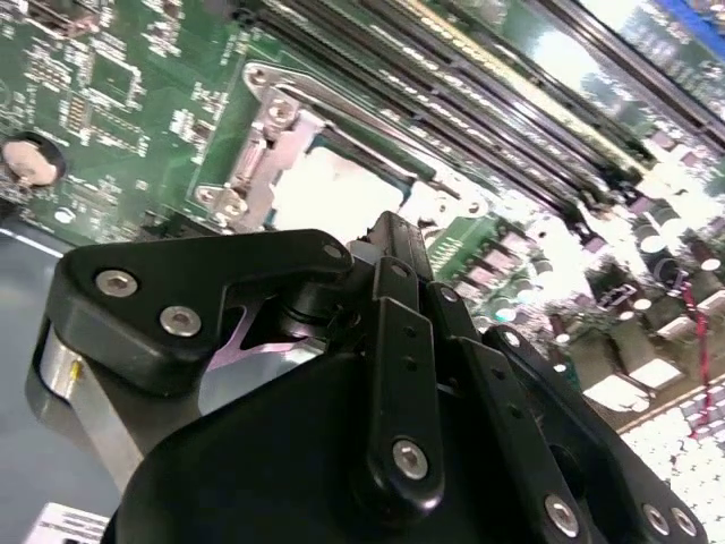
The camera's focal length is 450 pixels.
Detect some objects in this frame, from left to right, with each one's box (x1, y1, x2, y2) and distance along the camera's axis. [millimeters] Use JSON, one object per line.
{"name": "gray metal panel", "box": [0, 235, 119, 543], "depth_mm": 153}
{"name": "red wire", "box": [682, 284, 713, 439], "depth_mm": 170}

